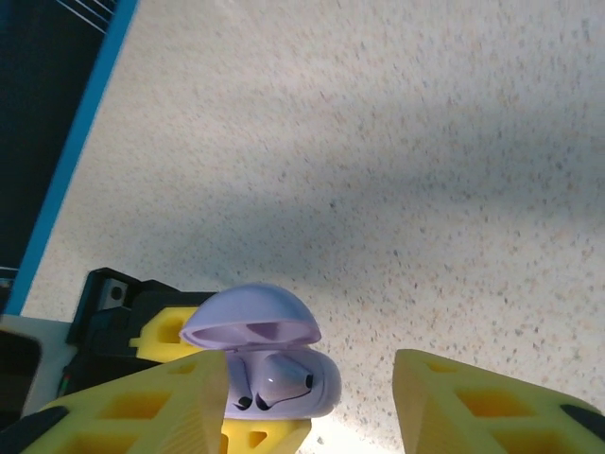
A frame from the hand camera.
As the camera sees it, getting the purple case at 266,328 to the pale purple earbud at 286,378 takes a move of 0.7cm to the right, 1.2cm down and 0.9cm back.
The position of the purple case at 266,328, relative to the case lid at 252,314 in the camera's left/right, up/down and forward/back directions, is 0.3cm to the right, 0.6cm down and 0.8cm forward.
